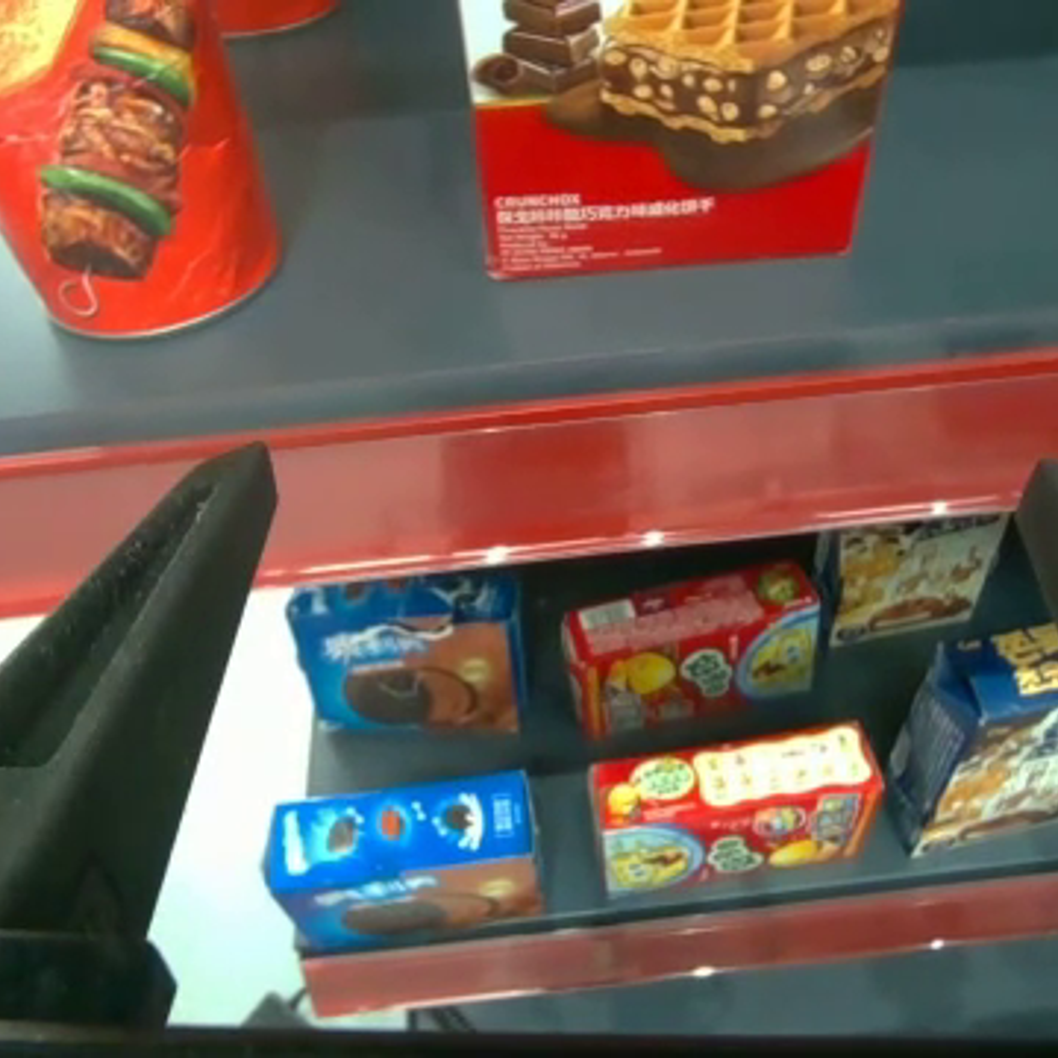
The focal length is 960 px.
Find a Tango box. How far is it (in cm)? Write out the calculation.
Location: (671, 113)
Edge pixels: (477, 139), (871, 139)
Apparent size = 871 - 477 = 394 px
Actual size ~ 9.6 cm
Distance = focal length * actual size / apparent size = 960 * 9.6 / 394 = 23.4 cm
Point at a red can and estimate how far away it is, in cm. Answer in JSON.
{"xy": [77, 92], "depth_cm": 20.9}
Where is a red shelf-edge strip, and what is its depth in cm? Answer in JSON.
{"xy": [553, 480], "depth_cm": 23.7}
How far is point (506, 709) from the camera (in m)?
0.595
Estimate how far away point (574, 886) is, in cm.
53.6
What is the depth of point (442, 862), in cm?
47.7
